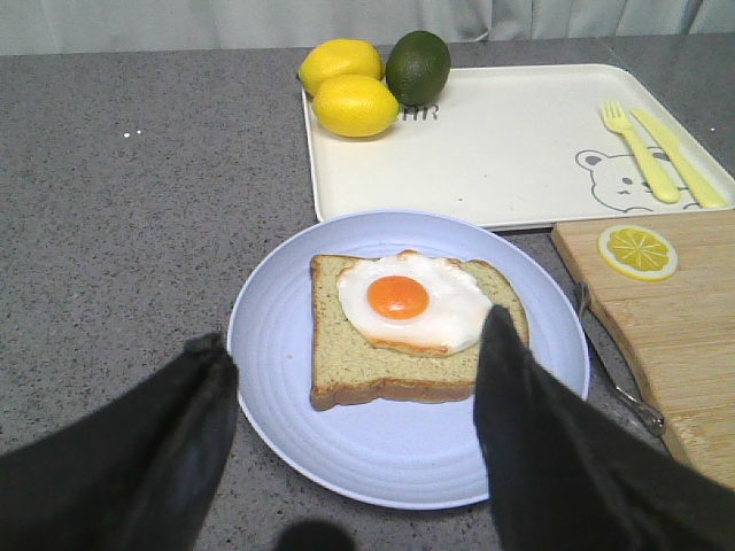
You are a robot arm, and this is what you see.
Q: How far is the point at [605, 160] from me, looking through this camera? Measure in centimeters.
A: 54.5 cm
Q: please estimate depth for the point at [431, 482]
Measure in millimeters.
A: 308 mm
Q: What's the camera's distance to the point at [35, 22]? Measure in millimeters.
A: 633 mm
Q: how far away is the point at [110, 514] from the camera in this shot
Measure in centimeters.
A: 6.9 cm
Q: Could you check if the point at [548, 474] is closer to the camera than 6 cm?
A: No
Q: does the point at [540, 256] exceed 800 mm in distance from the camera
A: No
